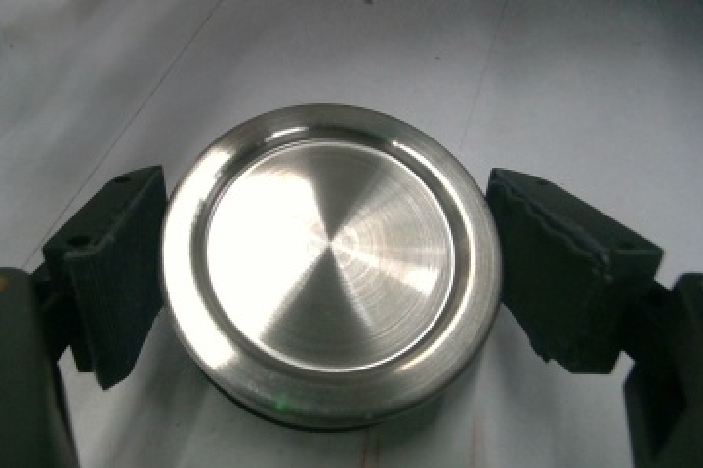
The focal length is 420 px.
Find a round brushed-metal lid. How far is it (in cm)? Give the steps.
Pixel: (330, 250)
Endpoints: (163, 267), (498, 267)
Span in pixels = 498 - 163 = 335 px
Real span ≈ 6.8 cm
Depth = focal length × real span / span in pixels = 420 × 6.8 / 335 = 8.5 cm
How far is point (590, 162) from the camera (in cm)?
14.6
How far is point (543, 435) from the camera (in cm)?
11.2
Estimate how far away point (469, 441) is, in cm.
11.2
